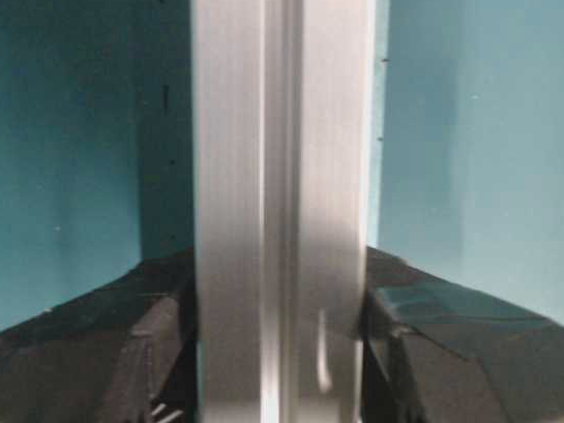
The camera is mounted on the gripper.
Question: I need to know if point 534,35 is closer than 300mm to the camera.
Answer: yes

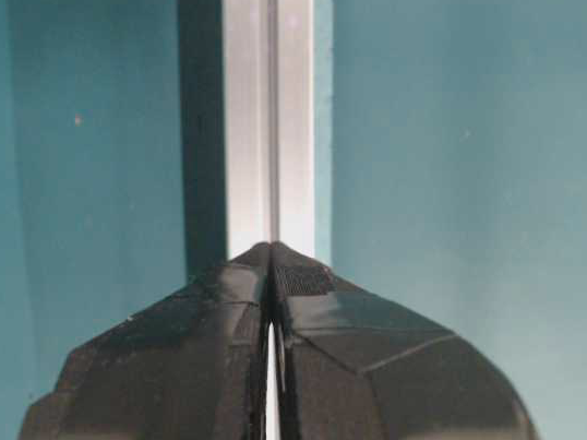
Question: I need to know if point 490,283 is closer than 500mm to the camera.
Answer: yes

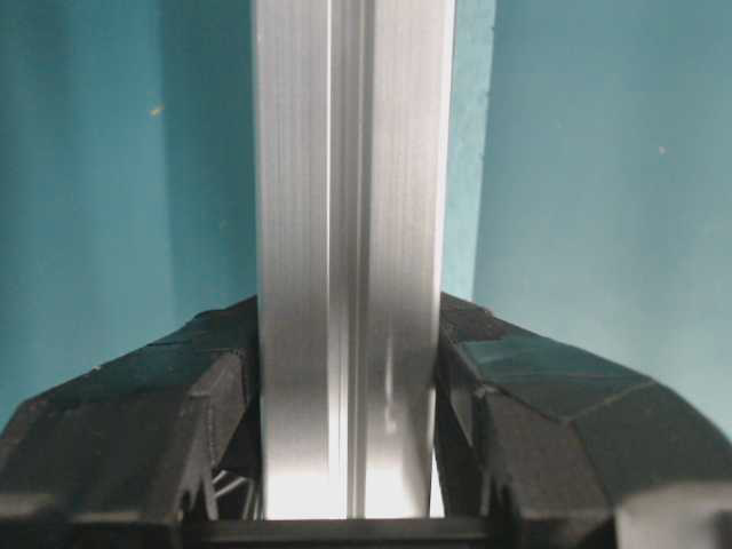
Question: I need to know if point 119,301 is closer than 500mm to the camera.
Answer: yes

